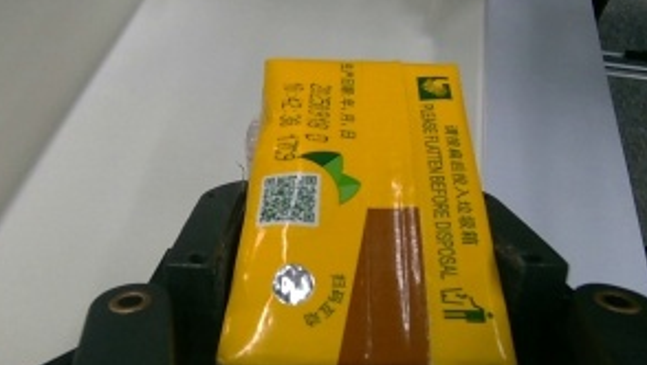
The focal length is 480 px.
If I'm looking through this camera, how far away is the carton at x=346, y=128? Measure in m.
Approximately 0.091m.
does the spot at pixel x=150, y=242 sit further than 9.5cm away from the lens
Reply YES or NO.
YES.
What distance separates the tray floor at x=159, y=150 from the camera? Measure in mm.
Approximately 216mm.
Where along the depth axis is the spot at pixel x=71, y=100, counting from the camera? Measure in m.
Approximately 0.228m.
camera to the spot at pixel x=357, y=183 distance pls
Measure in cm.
Approximately 8.4cm.
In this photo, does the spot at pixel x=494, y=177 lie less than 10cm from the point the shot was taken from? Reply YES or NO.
NO.
